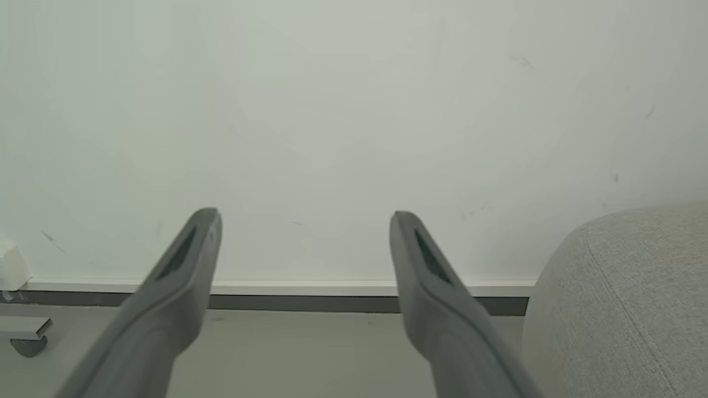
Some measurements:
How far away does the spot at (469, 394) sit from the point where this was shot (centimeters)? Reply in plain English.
The z-distance from the camera to the spot at (469, 394) is 6.8 centimeters.
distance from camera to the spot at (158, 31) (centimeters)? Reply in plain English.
From where the picture was taken, the spot at (158, 31) is about 61.0 centimeters away.
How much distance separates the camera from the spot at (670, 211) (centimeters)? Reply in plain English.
The depth of the spot at (670, 211) is 40.9 centimeters.
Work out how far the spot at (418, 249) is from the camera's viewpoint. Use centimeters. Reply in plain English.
Looking through the camera, the spot at (418, 249) is about 9.4 centimeters away.
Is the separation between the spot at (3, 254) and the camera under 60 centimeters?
no
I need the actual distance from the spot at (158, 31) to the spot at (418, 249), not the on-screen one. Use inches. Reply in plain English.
The Euclidean distance from the spot at (158, 31) to the spot at (418, 249) measures 25.8 inches.
